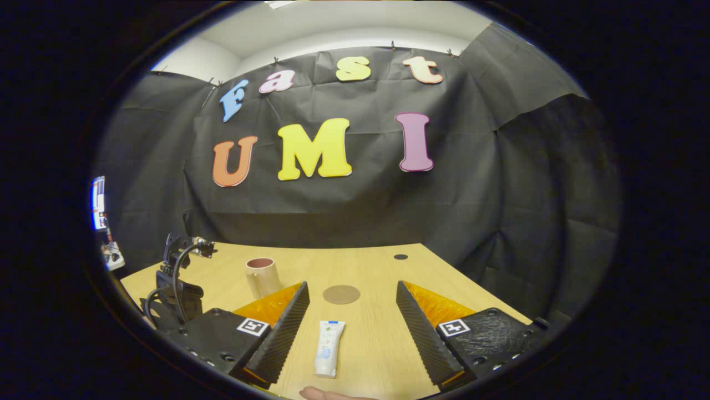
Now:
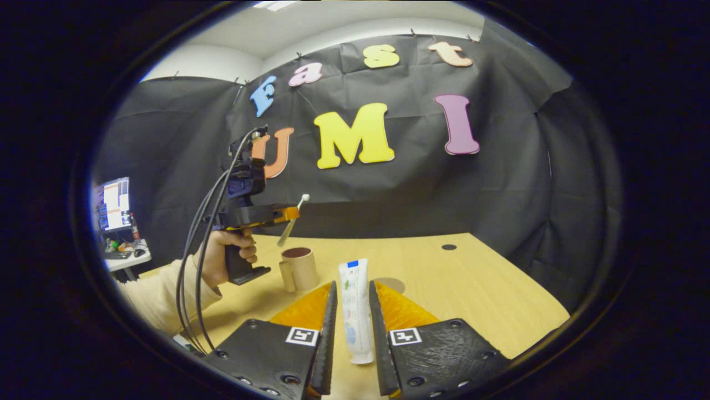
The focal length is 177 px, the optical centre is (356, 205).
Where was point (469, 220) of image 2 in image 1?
[420, 231]
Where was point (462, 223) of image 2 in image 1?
[413, 234]
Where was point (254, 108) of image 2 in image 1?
[222, 111]
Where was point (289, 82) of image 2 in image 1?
[260, 88]
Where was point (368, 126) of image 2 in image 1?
[329, 141]
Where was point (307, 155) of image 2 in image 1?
[268, 166]
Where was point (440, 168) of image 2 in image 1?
[393, 183]
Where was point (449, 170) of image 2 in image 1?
[402, 186]
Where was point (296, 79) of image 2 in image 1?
[267, 85]
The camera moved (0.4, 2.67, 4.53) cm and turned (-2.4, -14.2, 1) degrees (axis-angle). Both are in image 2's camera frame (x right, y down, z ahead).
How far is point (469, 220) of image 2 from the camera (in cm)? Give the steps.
Same point in image 1: (420, 231)
Lens distortion: too large to triangulate
Depth ≈ 62.3 cm
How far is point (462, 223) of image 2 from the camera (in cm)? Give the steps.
Same point in image 1: (413, 234)
Lens distortion: too large to triangulate
Depth ≈ 63.6 cm
